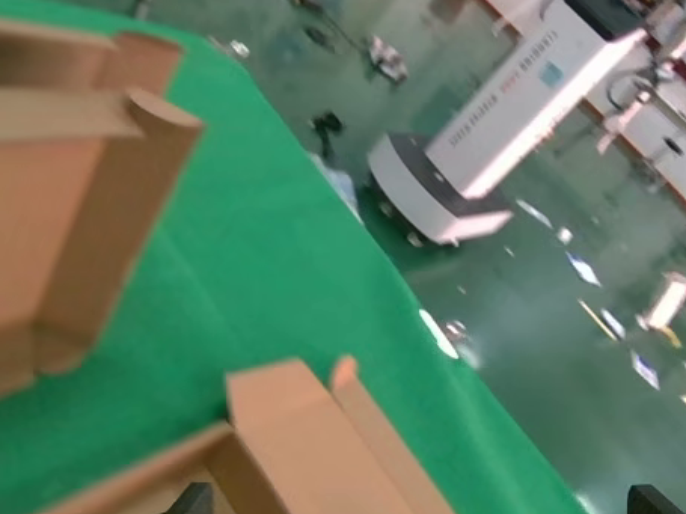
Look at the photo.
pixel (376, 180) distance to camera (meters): 2.51
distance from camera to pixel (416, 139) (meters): 2.69
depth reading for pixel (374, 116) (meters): 3.36
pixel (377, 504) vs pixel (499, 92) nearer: pixel (377, 504)
